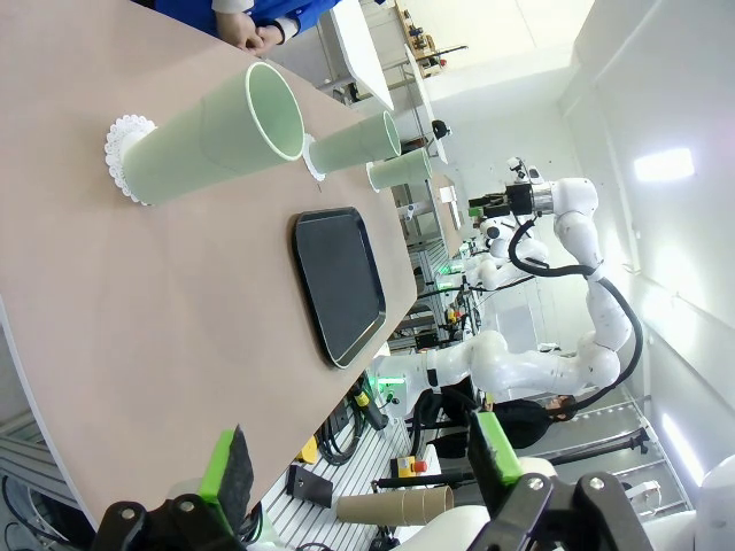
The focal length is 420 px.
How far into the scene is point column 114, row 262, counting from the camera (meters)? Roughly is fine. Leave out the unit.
0.31

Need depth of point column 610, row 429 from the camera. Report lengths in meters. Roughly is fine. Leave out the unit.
3.74

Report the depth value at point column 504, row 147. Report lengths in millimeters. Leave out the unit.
4860

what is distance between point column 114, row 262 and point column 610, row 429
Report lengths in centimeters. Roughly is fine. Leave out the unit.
474

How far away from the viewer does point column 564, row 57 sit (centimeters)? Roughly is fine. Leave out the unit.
362

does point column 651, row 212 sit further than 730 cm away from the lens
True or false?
False.

